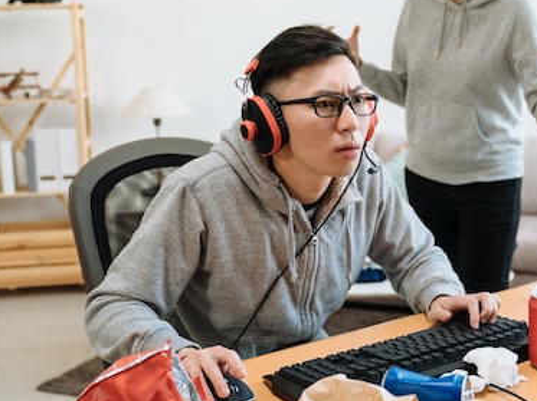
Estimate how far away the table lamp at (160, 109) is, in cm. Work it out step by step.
Endpoints: (122, 114), (191, 110)
Actual size ≈ 34.6 cm
Apparent size = sqrt((191 - 122)^2 + (114 - 110)^2) = 69 px
Focal length ≈ 830 px
Distance = focal length * actual size / apparent size = 830 * 34.6 / 69 = 416.2 cm
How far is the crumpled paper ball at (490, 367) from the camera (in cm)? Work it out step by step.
Endpoints: (463, 359), (517, 359)
Actual size ≈ 7.7 cm
Apparent size = 517 - 463 = 54 px
Distance = focal length * actual size / apparent size = 830 * 7.7 / 54 = 118.4 cm
